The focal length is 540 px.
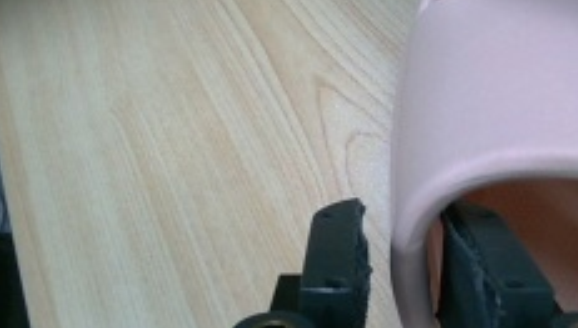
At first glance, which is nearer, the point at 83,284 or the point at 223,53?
the point at 83,284

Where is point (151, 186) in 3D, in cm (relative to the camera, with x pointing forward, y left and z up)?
(20.5, 4.9, -0.9)

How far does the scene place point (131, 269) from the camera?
18.8 centimetres

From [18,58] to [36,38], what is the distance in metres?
0.013

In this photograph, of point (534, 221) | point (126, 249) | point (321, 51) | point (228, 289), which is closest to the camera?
point (534, 221)

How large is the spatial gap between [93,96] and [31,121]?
1.12 inches

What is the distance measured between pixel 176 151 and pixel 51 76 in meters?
0.084

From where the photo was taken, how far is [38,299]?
19.3cm

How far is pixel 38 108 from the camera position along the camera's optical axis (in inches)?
9.71

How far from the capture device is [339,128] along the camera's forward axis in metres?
0.193

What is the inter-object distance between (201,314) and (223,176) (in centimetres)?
5.0

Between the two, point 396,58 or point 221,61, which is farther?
point 221,61

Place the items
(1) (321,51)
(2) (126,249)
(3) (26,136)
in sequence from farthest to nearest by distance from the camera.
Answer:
(3) (26,136) > (1) (321,51) > (2) (126,249)

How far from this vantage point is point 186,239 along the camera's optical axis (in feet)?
0.615

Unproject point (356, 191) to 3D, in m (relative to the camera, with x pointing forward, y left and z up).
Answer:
(0.177, -0.022, -0.009)

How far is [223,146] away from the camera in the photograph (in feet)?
0.671

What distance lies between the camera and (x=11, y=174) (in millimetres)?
230

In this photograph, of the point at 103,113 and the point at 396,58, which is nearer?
the point at 396,58

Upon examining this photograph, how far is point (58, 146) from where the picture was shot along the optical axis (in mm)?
231

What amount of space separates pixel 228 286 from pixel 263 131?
60 millimetres

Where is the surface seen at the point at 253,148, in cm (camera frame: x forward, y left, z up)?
(19.9, 1.2, 0.5)

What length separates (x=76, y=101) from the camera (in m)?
0.242

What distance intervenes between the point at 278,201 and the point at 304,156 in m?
0.019
